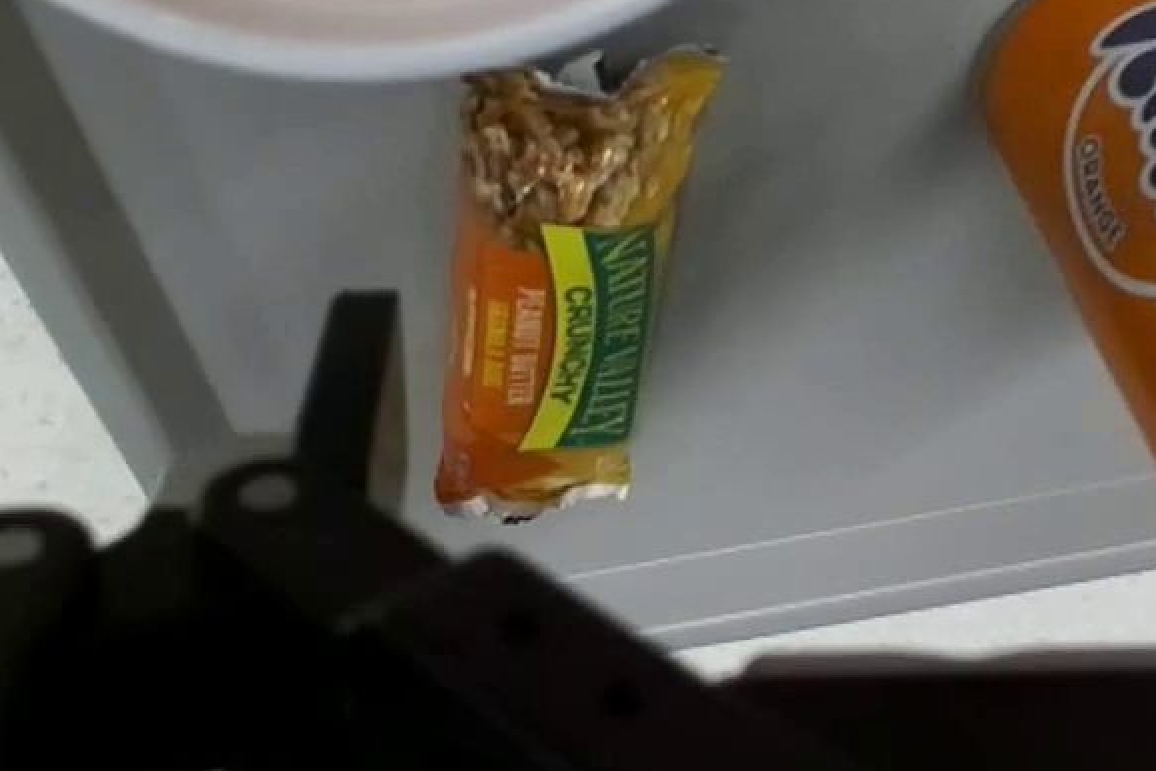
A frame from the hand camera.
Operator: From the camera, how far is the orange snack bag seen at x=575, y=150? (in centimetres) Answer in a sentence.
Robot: The camera sees the orange snack bag seen at x=575, y=150 at a depth of 26.5 centimetres.
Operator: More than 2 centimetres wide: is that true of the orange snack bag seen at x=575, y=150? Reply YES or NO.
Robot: YES
